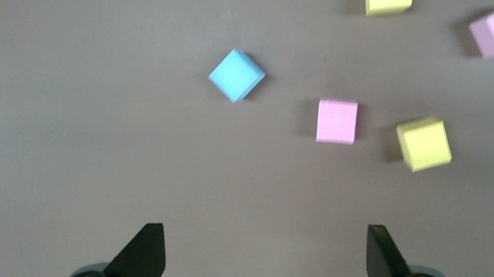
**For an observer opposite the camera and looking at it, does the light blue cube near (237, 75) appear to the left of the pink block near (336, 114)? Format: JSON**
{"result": "no"}

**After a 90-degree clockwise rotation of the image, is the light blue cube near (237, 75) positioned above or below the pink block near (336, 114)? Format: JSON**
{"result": "above"}

